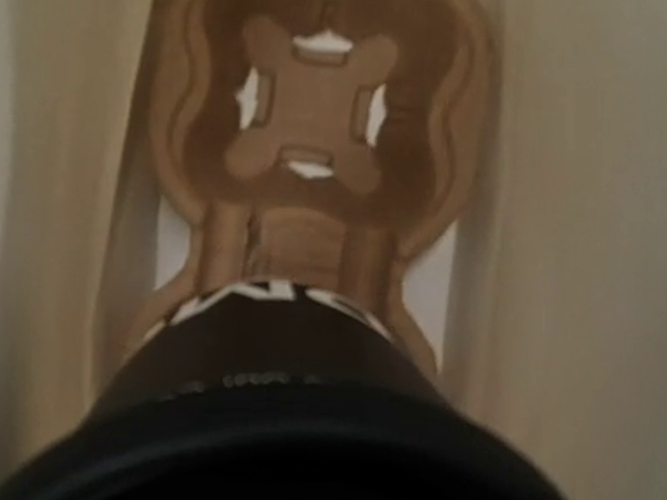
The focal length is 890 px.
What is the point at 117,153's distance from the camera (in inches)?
12.44

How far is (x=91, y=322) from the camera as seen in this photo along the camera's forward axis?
31.4 centimetres

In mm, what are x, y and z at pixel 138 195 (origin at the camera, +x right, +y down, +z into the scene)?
(-72, -20, 321)

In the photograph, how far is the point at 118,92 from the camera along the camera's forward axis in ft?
1.029

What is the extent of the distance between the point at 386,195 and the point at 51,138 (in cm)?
12.3

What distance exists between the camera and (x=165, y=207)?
1.067 ft

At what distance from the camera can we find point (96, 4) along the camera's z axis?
0.307 m

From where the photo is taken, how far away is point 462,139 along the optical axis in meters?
0.330

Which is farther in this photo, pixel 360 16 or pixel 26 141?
pixel 360 16

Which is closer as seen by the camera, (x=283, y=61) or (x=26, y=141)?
(x=26, y=141)

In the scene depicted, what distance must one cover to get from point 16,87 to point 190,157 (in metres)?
0.067

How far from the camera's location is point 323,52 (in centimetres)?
33.1

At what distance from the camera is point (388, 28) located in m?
0.331

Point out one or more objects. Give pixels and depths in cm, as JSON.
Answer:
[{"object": "brown cardboard cup carrier", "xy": [315, 117], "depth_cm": 32.9}]

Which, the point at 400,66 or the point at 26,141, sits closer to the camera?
the point at 26,141

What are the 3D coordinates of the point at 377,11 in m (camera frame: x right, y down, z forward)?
(0.017, -0.089, 0.329)

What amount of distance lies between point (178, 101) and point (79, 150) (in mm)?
40
